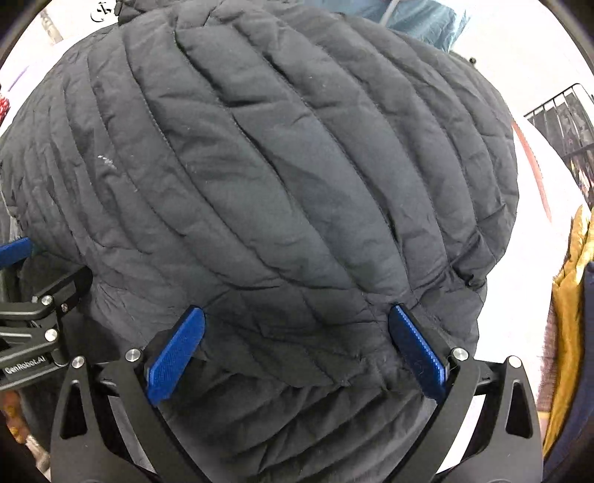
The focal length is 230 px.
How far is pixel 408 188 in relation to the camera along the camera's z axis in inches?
3.47

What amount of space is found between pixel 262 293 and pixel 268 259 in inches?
0.67

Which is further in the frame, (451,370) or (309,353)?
(309,353)

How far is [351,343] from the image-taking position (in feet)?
0.337

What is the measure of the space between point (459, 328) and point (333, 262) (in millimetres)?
91

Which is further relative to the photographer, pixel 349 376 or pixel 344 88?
pixel 349 376

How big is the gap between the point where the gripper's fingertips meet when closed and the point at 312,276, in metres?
0.041

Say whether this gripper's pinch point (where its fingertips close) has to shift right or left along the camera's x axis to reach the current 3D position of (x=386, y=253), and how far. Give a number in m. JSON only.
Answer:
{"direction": "right", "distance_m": 0.037}

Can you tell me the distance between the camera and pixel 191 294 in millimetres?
98

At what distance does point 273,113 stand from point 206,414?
0.145m

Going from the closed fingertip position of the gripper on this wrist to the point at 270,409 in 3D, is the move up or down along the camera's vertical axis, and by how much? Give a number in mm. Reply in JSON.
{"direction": "down", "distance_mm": 54}

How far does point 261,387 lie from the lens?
10.5cm

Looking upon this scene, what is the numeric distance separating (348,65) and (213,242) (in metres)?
0.096

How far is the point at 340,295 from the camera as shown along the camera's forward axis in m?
0.099

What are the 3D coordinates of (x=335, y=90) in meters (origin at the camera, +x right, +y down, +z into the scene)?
(0.015, -0.060, 0.075)

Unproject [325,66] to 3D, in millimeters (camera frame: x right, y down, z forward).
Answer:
(12, -71, 73)

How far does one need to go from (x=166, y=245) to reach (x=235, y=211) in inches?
1.53

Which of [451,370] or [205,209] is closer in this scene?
[451,370]

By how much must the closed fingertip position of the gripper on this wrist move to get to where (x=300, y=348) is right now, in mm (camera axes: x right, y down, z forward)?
(1, 17, -23)

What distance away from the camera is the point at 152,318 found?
9.8cm

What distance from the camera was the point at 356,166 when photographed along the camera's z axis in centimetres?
8.5

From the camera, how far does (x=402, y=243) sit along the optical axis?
0.093 meters

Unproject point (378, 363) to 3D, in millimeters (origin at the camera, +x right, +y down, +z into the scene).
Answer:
(43, 63, 103)

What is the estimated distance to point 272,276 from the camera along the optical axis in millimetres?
96

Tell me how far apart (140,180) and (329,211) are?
0.277 feet
